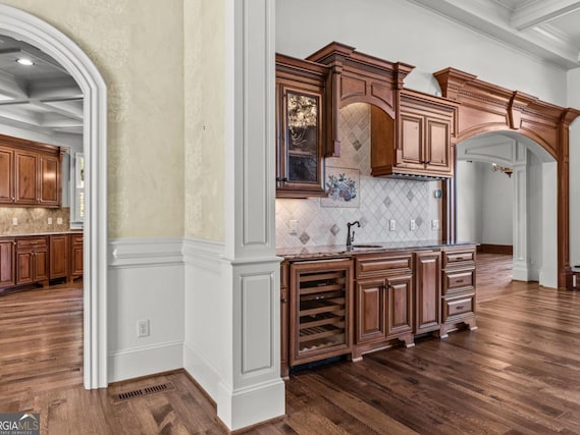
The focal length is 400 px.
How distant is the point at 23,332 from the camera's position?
166 inches

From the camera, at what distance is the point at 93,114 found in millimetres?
2752

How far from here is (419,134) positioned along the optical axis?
4137 mm

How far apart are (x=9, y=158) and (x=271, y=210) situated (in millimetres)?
6823

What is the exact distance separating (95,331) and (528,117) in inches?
244

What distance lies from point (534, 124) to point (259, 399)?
587 centimetres

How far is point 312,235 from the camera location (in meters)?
3.83

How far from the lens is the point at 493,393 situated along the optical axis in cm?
264

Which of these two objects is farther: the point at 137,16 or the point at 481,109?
the point at 481,109

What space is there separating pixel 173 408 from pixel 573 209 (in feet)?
22.3

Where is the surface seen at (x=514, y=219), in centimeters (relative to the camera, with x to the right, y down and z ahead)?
(421, 4, 743)

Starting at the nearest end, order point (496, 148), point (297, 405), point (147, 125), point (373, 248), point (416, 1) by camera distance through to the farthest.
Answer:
point (297, 405) → point (147, 125) → point (373, 248) → point (416, 1) → point (496, 148)

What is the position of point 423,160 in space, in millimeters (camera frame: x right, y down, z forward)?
(1392, -594, 4151)

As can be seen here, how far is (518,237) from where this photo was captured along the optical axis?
7307 millimetres

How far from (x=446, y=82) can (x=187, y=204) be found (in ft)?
11.4

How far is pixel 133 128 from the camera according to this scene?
293 centimetres

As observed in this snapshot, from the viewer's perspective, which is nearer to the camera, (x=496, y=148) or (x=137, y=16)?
(x=137, y=16)

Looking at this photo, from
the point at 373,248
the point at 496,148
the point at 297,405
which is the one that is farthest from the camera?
the point at 496,148

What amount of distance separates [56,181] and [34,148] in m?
0.80

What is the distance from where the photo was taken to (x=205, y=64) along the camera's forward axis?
9.05ft

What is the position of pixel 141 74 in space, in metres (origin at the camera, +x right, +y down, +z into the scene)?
(-1.08, -1.04, 2.96)

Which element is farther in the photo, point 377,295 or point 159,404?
point 377,295

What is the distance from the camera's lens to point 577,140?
647cm
